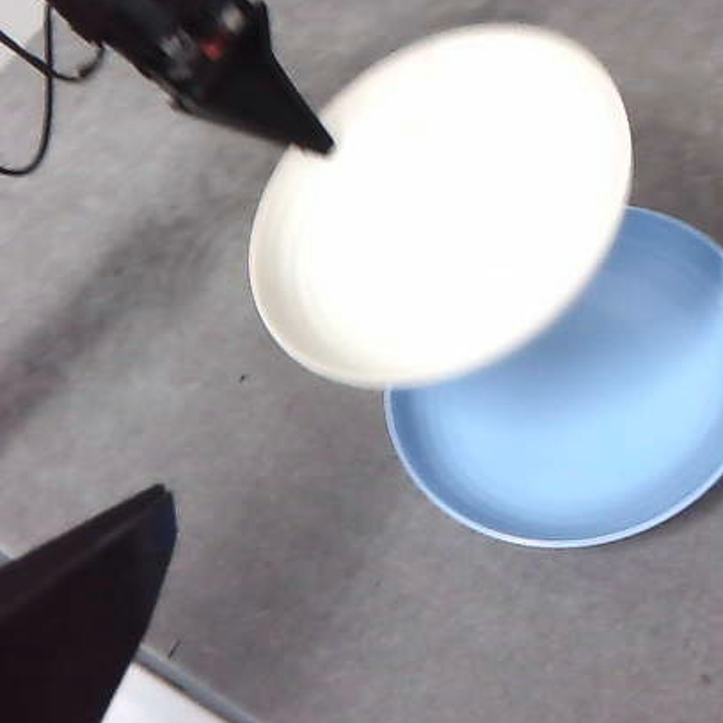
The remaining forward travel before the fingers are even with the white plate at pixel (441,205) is 28.4 centimeters.
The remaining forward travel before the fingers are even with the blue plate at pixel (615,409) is 26.8 centimeters.
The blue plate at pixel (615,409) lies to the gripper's right.
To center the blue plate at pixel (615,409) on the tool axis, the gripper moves 7.6 centimeters right and 12.4 centimeters down.
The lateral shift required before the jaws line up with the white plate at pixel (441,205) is 1.4 centimeters left.
